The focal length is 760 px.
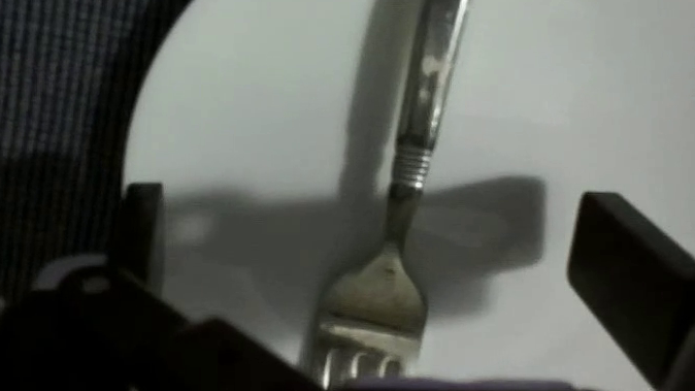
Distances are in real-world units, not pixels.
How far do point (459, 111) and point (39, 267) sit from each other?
0.112 meters

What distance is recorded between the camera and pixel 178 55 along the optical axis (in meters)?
0.171

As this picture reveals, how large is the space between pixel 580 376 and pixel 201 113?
108mm

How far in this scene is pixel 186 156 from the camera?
0.180 meters

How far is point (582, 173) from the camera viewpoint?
179 millimetres

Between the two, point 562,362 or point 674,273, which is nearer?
point 674,273

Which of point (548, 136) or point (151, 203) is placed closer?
point (151, 203)

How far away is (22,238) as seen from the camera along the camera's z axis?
0.187 m

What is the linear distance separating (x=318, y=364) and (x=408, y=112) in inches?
2.59

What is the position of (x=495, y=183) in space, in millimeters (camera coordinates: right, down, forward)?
(33, -3, 182)

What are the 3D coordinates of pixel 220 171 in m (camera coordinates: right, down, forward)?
(-0.031, -0.006, 0.182)

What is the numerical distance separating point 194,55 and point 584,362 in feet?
0.380

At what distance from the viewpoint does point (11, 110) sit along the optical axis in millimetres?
181

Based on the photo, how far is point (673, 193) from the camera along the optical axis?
0.579 ft

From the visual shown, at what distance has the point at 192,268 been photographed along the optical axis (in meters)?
0.187

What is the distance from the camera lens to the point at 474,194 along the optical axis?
18.3 centimetres

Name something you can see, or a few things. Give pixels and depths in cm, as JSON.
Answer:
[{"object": "fork", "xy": [431, 64], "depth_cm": 16.7}, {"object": "white plate", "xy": [616, 64], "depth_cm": 16.9}]
